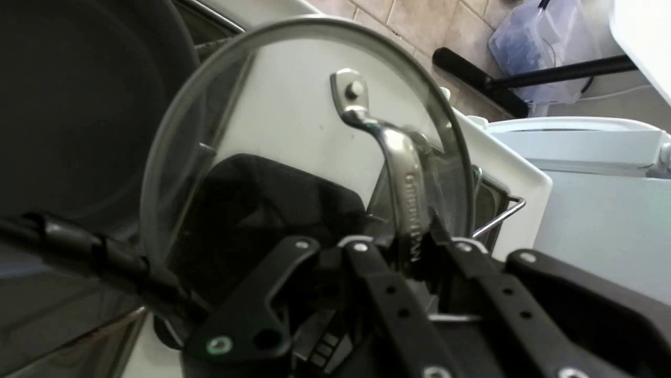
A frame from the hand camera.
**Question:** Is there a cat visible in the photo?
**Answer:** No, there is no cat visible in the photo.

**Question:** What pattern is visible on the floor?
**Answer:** The floor has a pattern of beige tiles separated by lighter lines.

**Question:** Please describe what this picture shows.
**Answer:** A black robotic gripper is at the metal handle of a round glass lid, with a dark pan to the left, a white surface beneath, and a tiled floor and white furnishings in the background.

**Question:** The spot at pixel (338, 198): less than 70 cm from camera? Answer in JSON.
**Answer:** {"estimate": true}

